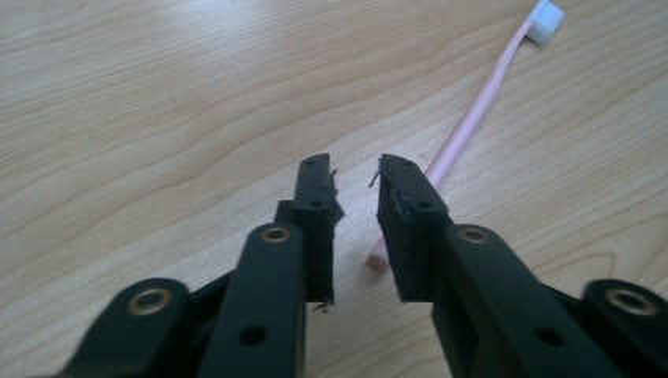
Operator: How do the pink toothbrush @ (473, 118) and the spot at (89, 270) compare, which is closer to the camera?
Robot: the spot at (89, 270)
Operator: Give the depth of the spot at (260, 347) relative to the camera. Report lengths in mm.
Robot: ~49 millimeters
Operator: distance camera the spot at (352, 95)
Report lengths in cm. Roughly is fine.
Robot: ~17 centimeters
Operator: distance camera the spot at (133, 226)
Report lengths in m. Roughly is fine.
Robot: ~0.13 meters
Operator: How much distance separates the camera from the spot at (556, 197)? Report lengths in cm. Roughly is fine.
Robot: ~15 centimeters
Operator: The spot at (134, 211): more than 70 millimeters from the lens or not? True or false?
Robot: true
